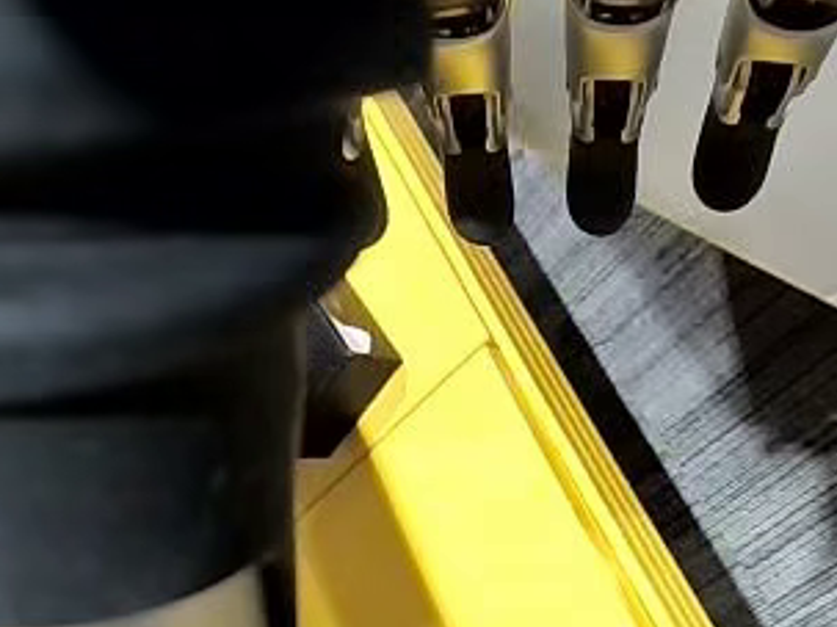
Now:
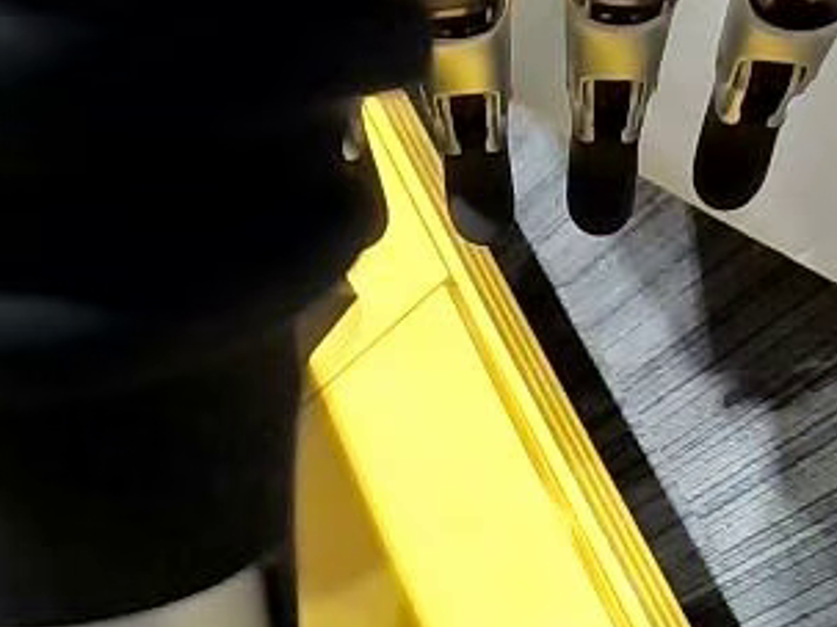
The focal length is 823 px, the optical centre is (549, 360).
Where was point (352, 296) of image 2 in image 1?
[395, 359]
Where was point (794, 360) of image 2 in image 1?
[832, 406]
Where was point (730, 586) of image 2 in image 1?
out of view
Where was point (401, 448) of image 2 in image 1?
[449, 506]
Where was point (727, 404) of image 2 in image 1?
[769, 453]
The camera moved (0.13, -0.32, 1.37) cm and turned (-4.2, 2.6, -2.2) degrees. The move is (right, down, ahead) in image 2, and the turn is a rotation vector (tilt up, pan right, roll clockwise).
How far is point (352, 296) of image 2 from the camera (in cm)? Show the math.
In image 1: (395, 359)
Lens distortion: small
Without the rotation = (395, 359) rotated by (4.2, -2.6, 2.2) degrees = (357, 292)
Shift in x = 357 - 352 = 5 px, too small to triangulate
Depth ≈ 50.0 cm
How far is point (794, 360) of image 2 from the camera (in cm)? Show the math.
In image 1: (832, 406)
Lens distortion: small
Without the rotation = (832, 406) rotated by (4.2, -2.6, 2.2) degrees = (790, 355)
Shift in y = 355 - 360 = -5 px, too small to triangulate
Depth ≈ 56.4 cm
